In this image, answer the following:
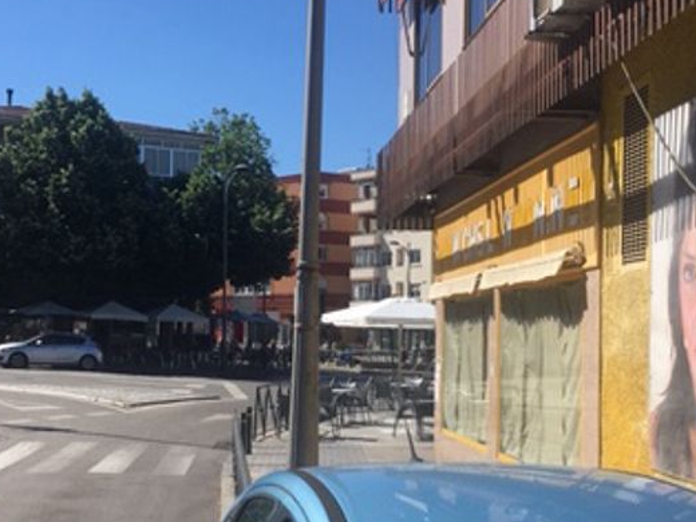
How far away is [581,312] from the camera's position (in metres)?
9.80

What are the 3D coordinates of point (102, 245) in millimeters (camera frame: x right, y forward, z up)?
(-9911, 43853, 616)

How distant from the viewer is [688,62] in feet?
25.5

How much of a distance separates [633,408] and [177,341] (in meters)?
45.4

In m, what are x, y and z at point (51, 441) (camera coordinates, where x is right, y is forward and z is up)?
(-5.01, 18.19, -3.04)

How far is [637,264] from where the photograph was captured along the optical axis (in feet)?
28.3

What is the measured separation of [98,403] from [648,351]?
19834 millimetres

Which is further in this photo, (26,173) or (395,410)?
(26,173)

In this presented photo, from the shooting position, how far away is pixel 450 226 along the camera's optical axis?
1630 cm

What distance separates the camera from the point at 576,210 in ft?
32.7

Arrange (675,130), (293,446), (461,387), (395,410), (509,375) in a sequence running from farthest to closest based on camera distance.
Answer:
1. (395,410)
2. (461,387)
3. (509,375)
4. (293,446)
5. (675,130)

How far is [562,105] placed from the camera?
9.72m

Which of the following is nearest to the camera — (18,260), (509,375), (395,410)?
(509,375)

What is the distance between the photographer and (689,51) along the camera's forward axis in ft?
25.4

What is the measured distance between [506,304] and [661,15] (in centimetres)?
619

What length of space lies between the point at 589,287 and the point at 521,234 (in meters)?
2.43

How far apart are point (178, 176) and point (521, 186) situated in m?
39.0

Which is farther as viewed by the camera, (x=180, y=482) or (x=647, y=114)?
(x=180, y=482)

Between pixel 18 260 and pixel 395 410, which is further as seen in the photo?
pixel 18 260

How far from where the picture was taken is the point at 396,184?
16520 mm

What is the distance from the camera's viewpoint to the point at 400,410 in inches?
806

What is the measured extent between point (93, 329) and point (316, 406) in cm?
4037

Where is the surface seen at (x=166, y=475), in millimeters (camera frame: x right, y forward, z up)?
(-2383, 14168, -2821)
